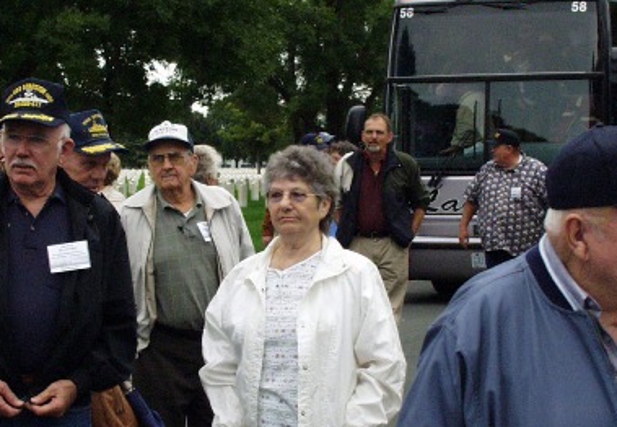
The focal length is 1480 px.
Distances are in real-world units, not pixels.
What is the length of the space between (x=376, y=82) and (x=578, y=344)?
35.7 meters

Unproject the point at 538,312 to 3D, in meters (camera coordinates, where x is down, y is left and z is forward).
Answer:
(0.19, -0.43, 2.78)

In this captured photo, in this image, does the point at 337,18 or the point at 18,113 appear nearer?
the point at 18,113

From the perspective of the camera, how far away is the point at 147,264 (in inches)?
228

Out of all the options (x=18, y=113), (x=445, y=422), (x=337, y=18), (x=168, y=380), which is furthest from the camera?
(x=337, y=18)

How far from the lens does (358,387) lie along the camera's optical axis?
15.1 feet

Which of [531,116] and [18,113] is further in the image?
[531,116]

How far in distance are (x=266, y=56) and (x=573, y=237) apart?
26.3 meters

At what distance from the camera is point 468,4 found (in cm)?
1712

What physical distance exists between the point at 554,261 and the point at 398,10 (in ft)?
48.8

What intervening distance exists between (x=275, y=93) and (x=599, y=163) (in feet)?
117

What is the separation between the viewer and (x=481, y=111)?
1676 centimetres

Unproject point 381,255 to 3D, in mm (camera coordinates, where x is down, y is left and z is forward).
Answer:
(303, -533, 10778)

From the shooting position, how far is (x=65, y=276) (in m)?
4.30

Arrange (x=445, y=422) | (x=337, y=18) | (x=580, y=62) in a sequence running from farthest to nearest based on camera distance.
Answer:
(x=337, y=18) → (x=580, y=62) → (x=445, y=422)

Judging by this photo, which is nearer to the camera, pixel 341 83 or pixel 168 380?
pixel 168 380

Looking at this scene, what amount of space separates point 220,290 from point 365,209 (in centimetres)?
601

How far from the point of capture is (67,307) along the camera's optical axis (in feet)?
14.0

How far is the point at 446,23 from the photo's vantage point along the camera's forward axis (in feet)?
56.3

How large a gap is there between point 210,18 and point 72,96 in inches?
116

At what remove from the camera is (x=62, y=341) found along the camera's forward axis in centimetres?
429

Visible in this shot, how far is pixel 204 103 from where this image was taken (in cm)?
3184

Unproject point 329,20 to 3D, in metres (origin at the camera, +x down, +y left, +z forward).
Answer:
(-4.58, -0.50, 35.34)
